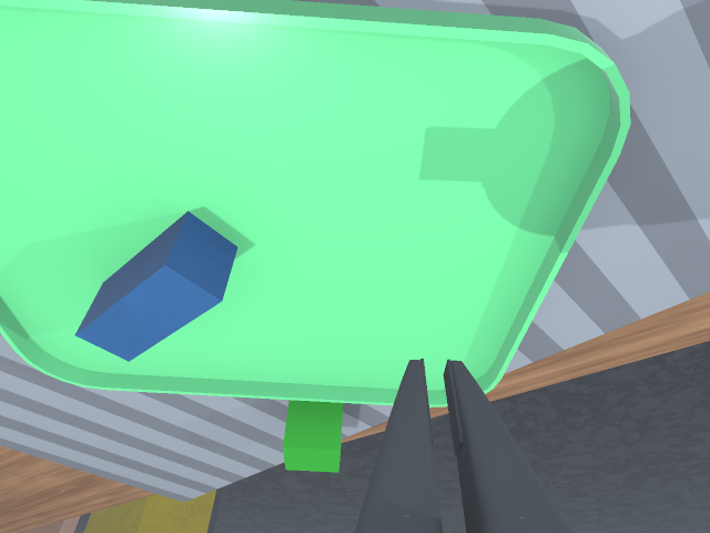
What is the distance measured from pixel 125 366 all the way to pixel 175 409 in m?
0.060

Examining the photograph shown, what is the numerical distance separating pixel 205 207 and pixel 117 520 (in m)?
1.768

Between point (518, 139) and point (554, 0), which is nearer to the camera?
point (554, 0)

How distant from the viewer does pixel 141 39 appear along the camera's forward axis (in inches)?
5.98

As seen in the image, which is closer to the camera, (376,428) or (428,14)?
(428,14)

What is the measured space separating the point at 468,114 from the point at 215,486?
16.31 inches

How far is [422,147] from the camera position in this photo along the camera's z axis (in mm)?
177

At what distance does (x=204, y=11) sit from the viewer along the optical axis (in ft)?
0.446

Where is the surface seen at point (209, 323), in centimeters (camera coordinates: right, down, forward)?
(-7.9, 3.1, 25.8)

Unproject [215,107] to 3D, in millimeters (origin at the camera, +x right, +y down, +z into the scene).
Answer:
(-49, -56, 168)

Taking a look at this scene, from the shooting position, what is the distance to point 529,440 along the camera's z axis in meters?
2.398

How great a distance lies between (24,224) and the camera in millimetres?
210

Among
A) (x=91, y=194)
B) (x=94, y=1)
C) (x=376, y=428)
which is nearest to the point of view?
(x=94, y=1)

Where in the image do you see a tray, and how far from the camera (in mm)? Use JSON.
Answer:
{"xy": [303, 173], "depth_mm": 187}

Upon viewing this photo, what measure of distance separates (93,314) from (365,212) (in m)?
0.129

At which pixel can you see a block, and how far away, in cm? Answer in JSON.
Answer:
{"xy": [160, 289], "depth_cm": 19.0}

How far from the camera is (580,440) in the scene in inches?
93.77

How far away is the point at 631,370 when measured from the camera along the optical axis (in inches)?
75.61

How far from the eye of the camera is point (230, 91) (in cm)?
16.3
